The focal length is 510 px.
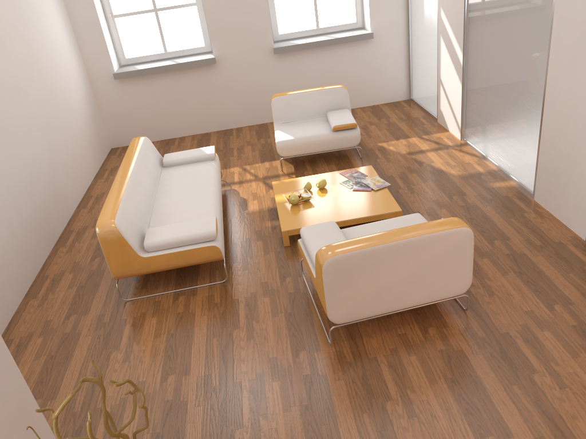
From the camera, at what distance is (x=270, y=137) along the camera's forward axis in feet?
21.7

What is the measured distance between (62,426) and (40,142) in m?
2.97

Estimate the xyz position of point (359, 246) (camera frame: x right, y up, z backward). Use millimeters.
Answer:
(366, -151, -2810)

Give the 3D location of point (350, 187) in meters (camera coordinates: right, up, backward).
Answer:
(0.53, 0.30, -4.64)

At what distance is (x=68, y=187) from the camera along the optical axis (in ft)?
17.5

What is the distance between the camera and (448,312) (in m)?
3.22

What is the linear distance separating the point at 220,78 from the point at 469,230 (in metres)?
4.83

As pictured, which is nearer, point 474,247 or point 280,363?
point 280,363

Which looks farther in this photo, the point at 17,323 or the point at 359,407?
the point at 17,323

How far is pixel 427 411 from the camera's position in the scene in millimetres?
2593

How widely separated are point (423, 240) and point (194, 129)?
4948 millimetres

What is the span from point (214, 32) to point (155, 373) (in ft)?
15.8

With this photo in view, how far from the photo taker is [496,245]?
3.80 m

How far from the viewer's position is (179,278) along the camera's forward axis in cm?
398

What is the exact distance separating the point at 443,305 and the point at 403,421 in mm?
959

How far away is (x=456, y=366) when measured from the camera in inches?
111

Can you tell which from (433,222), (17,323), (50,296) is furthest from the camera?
(50,296)

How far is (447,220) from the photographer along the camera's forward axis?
2928mm

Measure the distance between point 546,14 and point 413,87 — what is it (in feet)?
11.0

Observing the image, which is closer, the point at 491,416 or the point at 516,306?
the point at 491,416

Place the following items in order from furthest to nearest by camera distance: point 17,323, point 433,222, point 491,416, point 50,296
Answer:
point 50,296 → point 17,323 → point 433,222 → point 491,416

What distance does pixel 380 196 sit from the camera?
4.40m

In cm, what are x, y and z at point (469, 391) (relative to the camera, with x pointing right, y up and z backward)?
(93, -90, -267)
